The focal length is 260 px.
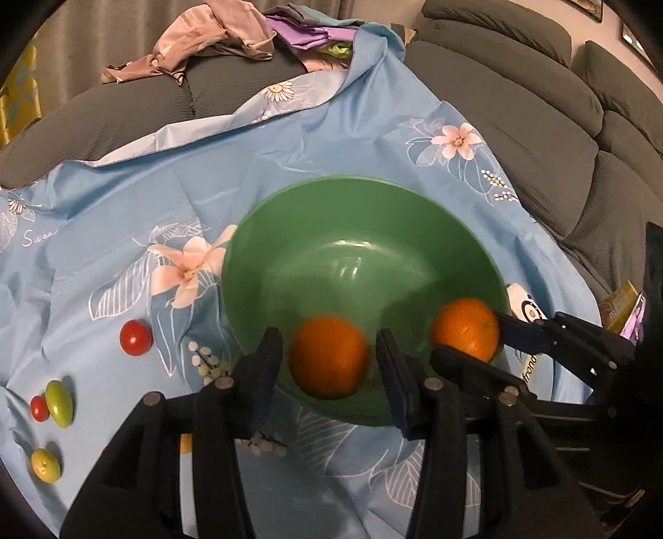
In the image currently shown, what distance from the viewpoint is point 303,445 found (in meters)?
0.151

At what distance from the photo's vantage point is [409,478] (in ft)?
0.445

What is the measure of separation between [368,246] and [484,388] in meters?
0.194

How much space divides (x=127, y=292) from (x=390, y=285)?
0.853 feet

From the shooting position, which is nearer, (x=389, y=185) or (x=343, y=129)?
(x=389, y=185)

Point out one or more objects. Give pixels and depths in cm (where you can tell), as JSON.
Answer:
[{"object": "yellow-green fruit", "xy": [45, 465]}, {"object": "green fruit", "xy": [59, 399]}, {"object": "green bowl", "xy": [360, 194], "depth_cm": 23.7}, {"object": "small tomato", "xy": [39, 408]}, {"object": "blue cloth", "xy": [124, 216], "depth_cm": 26.8}, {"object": "larger tomato", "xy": [136, 337], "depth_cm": 16.1}]

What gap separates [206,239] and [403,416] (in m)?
0.253

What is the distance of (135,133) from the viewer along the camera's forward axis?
30.1 cm

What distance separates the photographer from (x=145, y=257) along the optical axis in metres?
0.193

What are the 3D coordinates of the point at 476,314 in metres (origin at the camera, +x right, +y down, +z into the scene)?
(0.084, 0.025, 0.129)

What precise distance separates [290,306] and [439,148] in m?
0.478

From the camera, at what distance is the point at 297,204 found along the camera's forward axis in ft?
0.710

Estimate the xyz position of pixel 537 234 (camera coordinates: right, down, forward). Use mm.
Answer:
(401, -71, 374)

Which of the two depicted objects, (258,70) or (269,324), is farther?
(258,70)

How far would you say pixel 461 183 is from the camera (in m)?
0.439

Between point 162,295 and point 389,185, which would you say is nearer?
point 162,295

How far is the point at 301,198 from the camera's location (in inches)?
8.51

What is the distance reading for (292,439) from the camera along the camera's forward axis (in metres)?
0.150
